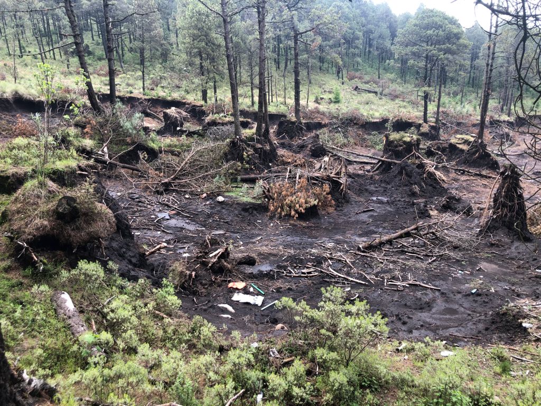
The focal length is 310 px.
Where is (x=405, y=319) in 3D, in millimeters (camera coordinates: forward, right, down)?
(4902, 2130, 1838)

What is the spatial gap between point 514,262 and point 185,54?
3050 cm

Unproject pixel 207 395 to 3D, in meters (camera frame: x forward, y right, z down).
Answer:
(2.50, -0.51, 1.55)

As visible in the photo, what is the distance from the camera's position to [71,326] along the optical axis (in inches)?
120

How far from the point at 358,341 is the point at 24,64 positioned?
4017 cm

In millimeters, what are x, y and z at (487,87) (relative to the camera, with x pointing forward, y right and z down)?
(16906, 11803, -6282)

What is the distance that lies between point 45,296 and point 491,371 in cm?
490

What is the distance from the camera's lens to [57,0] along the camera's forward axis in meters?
34.5

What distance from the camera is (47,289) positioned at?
132 inches

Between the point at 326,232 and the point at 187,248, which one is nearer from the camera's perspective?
the point at 187,248

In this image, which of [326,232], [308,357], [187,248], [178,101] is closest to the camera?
[308,357]

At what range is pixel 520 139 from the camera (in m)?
26.8

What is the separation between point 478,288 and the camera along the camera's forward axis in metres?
5.77

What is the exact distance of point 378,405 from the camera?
2.76 m

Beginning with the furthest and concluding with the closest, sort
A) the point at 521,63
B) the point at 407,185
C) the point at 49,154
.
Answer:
the point at 407,185
the point at 49,154
the point at 521,63

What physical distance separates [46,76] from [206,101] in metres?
22.4

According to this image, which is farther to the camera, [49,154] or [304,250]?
[304,250]

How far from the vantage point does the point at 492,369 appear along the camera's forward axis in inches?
136

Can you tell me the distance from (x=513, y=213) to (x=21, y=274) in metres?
9.81

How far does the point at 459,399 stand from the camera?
8.32ft

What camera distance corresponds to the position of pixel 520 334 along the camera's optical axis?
4.29 meters

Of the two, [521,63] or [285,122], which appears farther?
[285,122]

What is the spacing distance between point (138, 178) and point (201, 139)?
14.5 feet
